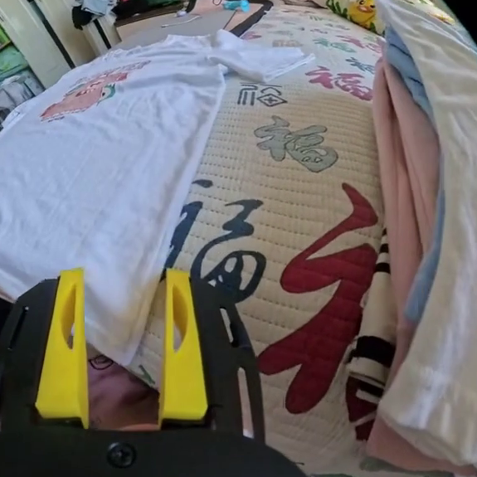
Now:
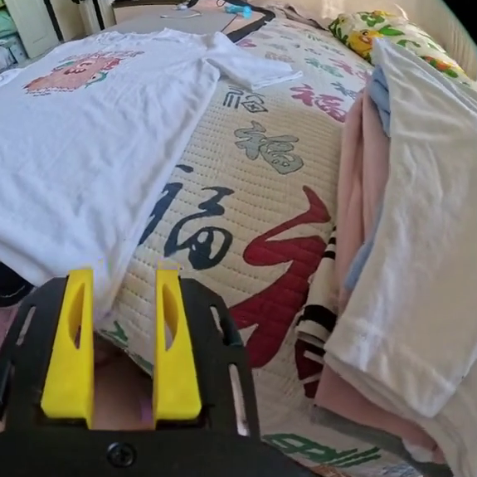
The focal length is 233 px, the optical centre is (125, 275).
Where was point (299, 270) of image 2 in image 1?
[348, 291]
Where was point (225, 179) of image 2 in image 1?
[250, 189]
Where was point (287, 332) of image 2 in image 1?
[337, 370]
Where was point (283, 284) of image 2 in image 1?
[331, 313]
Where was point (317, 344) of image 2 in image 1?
[372, 383]
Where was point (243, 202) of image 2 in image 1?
[275, 214]
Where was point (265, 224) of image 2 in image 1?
[303, 238]
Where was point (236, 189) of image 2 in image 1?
[265, 199]
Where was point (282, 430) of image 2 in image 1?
[330, 472]
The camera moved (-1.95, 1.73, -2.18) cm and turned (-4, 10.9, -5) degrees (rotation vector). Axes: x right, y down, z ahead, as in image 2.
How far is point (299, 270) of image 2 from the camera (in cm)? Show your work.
Match in image 1: (348, 291)
Lens distortion: too large to triangulate
Depth by eye ≈ 15.5 cm
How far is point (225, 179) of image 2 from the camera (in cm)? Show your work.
Match in image 1: (250, 189)
Lens distortion: too large to triangulate
Depth by eye ≈ 19.8 cm
